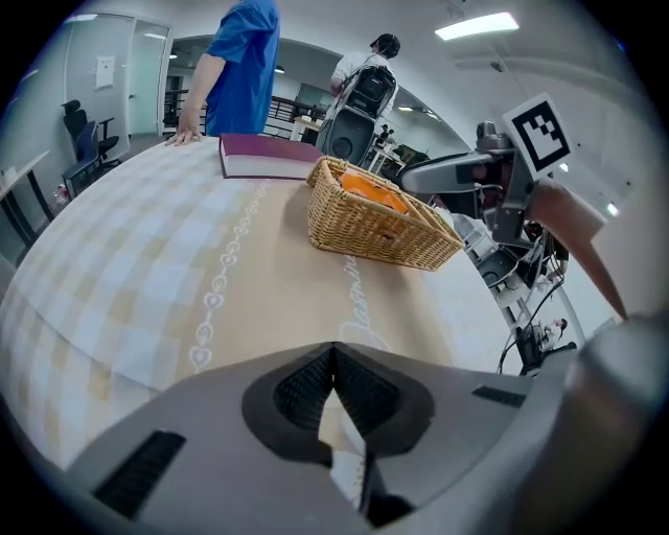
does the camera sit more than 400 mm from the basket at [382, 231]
no
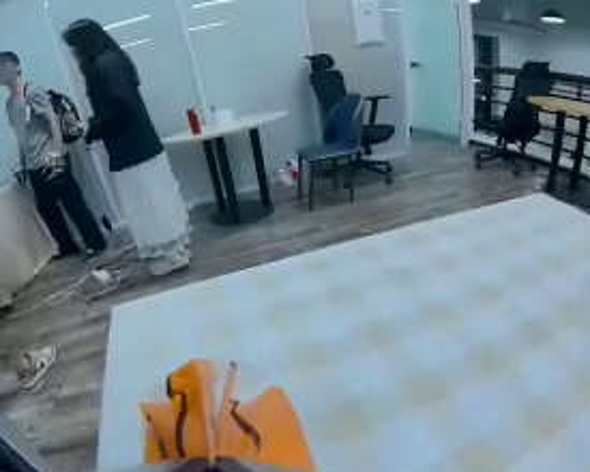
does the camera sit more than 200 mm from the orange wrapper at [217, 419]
no
